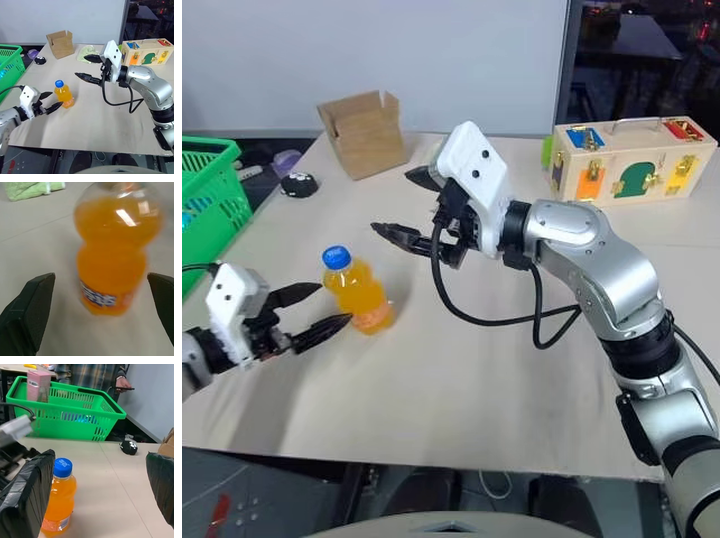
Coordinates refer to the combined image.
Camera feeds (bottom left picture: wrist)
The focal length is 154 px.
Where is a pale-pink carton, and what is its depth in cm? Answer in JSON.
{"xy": [38, 386], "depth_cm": 50.2}
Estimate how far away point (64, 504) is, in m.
0.233
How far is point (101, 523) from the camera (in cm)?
31.6
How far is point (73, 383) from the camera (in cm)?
100.2
